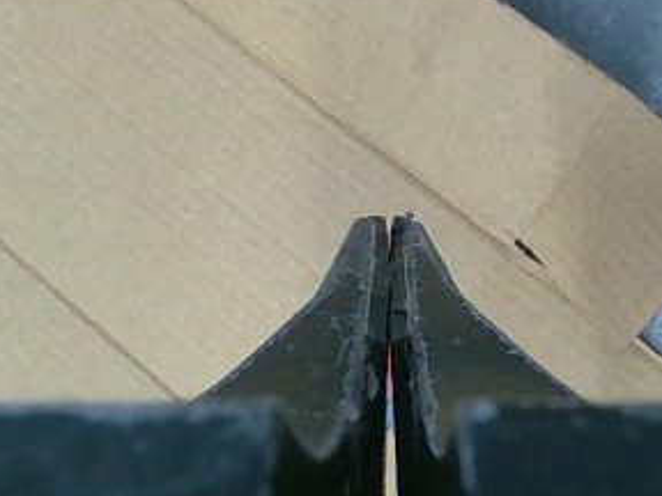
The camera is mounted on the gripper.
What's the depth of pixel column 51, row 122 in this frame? Somewhere near 0.256 meters.
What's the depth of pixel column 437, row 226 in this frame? Somewhere near 0.227 meters.
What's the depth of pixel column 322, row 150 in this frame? Somewhere near 0.233 meters.
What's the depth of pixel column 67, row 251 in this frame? Somewhere near 0.259 meters.
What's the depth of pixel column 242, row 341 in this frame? Somewhere near 0.247 meters.
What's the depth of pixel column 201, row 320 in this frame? Somewhere near 0.250 meters.
